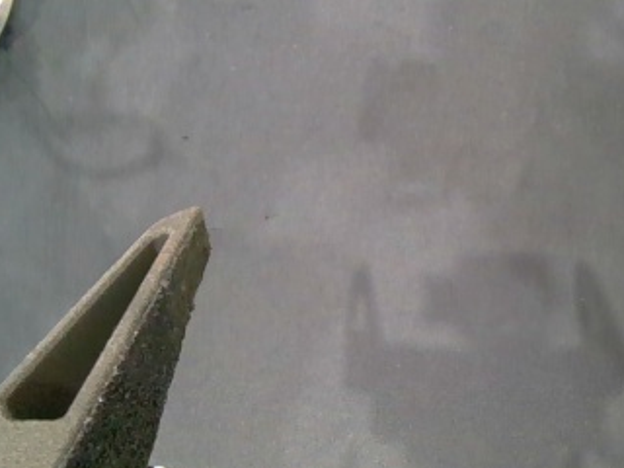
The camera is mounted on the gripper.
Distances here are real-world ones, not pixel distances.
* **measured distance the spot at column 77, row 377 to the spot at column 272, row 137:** 9 inches
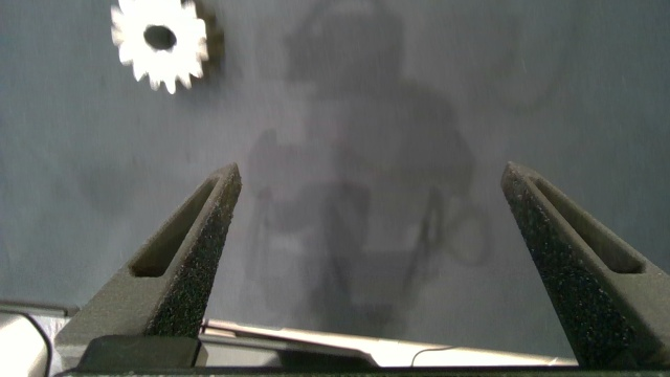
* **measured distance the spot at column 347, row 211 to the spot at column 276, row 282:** 3 inches
